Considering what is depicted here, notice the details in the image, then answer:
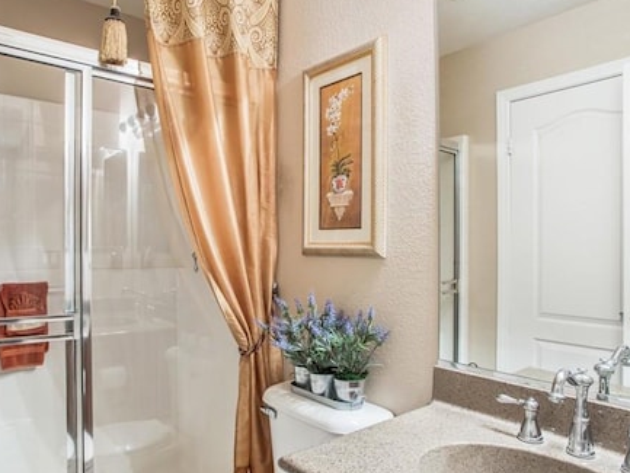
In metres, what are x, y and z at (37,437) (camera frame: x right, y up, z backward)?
(-1.15, -0.83, -1.77)

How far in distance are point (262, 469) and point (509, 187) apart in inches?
47.8

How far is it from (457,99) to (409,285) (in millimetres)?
503

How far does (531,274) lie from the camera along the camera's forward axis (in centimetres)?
106

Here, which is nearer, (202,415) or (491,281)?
(491,281)

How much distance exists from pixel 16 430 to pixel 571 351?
206 cm

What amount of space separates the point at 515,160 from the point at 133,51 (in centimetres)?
189

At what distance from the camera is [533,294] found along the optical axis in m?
1.06

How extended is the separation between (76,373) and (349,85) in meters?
1.32

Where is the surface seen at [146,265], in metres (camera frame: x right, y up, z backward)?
(-0.76, -0.13, -1.98)

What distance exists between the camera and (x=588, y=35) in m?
1.00

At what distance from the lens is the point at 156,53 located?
57.0 inches

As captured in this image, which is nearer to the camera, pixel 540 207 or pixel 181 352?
pixel 540 207

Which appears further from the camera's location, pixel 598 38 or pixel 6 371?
pixel 6 371

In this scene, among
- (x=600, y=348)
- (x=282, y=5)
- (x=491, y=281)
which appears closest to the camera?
(x=600, y=348)

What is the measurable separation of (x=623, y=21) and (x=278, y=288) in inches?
48.2

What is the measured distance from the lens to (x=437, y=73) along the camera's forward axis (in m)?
1.22

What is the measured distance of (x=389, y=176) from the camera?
1.30 m

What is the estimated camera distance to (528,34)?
3.60 feet

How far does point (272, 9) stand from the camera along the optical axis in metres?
1.69

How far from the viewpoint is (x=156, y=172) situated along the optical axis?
6.19 feet

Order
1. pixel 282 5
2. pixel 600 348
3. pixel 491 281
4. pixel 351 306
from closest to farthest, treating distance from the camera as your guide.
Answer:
pixel 600 348
pixel 491 281
pixel 351 306
pixel 282 5

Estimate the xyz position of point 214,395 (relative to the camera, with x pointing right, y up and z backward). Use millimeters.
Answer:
(-436, -688, -1904)
